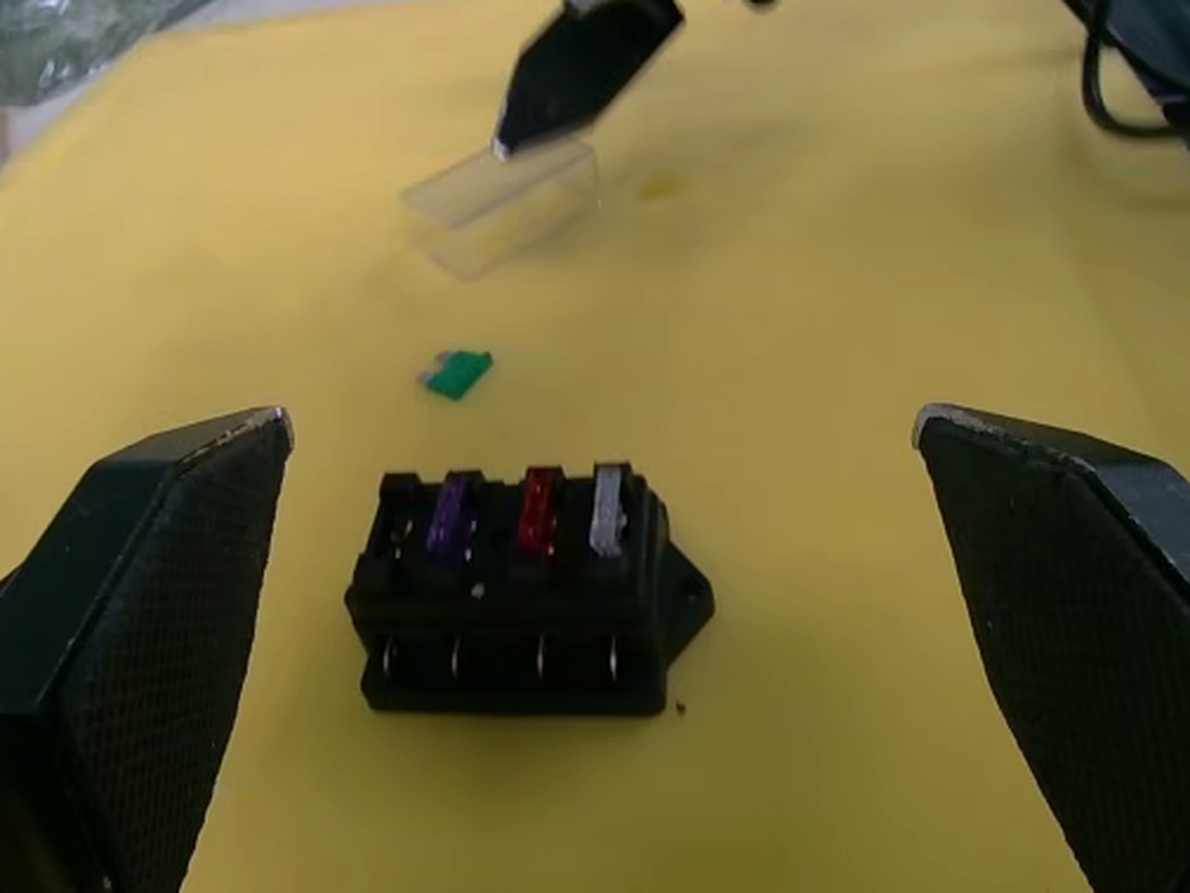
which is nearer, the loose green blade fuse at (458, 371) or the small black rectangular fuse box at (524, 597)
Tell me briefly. The small black rectangular fuse box is closer to the camera.
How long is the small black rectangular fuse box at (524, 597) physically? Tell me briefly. It comes to about 7.6 cm.
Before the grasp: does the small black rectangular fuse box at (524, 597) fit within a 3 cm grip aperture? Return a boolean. False
